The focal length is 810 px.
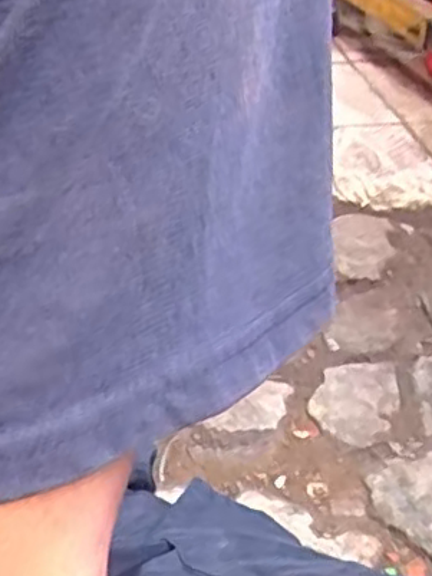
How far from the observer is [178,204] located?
193 millimetres

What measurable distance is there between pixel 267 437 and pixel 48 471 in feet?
2.669

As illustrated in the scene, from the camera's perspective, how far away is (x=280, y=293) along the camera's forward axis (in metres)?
0.243

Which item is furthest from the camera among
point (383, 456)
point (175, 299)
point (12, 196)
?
point (383, 456)

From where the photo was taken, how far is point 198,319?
214 millimetres

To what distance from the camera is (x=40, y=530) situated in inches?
7.95

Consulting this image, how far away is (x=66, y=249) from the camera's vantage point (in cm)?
18.1

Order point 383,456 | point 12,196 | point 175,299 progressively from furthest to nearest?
point 383,456
point 175,299
point 12,196

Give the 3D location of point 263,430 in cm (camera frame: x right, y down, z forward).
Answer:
(5.9, 17.7, 99.7)

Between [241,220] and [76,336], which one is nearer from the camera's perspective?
[76,336]

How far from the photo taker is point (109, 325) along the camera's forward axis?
19.3 cm

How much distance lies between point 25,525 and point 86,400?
3.6 centimetres

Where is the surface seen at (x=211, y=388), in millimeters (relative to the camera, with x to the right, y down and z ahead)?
(-1, 28, 221)

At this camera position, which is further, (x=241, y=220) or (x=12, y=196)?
(x=241, y=220)

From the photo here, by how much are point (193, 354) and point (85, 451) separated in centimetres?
3.9

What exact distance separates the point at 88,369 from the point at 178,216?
0.137 feet

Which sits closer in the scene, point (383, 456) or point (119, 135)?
point (119, 135)

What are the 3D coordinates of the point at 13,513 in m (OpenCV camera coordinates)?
(-0.050, 0.055, 0.197)

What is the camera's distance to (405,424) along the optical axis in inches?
39.30

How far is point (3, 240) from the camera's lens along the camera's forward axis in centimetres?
17.4

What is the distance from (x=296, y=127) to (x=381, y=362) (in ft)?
2.864

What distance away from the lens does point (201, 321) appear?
0.705ft
